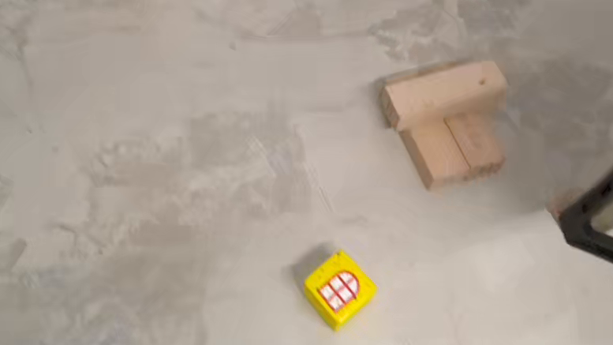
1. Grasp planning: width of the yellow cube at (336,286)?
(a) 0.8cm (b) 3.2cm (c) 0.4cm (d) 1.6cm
b
